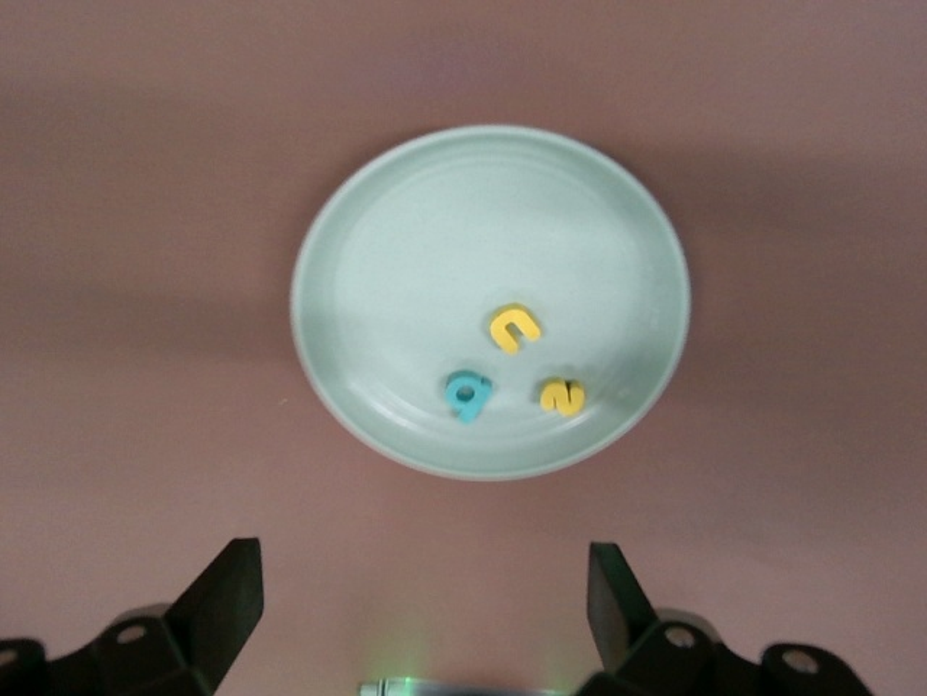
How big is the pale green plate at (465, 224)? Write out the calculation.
Real span ~ 19.4 cm
Edges: (291, 303), (688, 303)
Span in the image = 688 - 291 = 397 px
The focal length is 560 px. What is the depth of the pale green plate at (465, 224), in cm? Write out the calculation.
Distance from the camera = focal length * real span / span in the image = 560 * 19.4 / 397 = 27.4 cm
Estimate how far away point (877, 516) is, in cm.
38.0
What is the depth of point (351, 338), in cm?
30.6
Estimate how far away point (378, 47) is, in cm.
24.3
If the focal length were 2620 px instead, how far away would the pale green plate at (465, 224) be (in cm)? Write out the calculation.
Distance from the camera = focal length * real span / span in the image = 2620 * 19.4 / 397 = 128.0 cm
